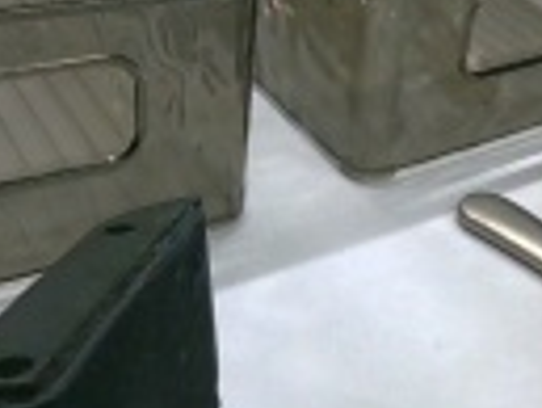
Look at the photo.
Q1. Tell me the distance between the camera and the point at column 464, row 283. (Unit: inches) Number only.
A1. 10.1

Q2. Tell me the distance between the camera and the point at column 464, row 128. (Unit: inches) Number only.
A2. 11.8

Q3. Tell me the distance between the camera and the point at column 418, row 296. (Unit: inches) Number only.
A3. 9.9

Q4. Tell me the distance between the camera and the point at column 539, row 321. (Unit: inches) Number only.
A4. 9.6

